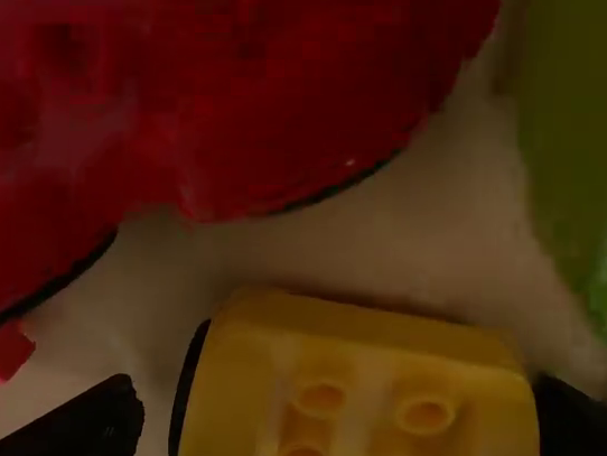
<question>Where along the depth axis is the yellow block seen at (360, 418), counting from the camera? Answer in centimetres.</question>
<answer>It's about 6.9 centimetres away.</answer>
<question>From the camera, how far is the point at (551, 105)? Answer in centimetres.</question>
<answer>Close to 6.0 centimetres.</answer>
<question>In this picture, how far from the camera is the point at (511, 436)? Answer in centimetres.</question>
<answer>Around 6.6 centimetres.</answer>
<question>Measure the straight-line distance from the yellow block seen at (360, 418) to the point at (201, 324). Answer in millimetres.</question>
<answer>It comes to 34 millimetres.</answer>
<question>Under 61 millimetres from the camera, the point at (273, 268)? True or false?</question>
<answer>false</answer>
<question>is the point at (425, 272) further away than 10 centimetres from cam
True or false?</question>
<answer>false</answer>
